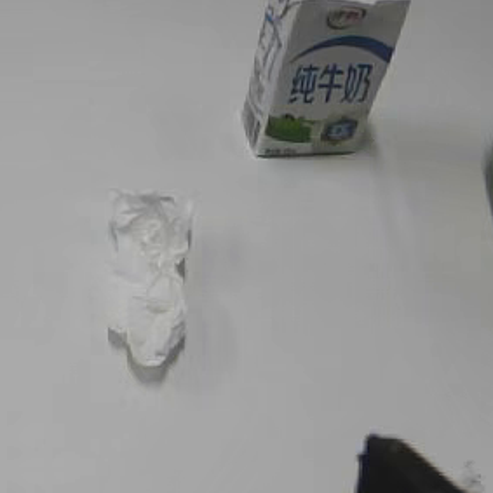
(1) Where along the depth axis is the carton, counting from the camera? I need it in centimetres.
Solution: 45.4
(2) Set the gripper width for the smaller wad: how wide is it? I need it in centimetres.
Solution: 3.7
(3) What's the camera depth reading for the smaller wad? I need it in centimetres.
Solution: 41.0
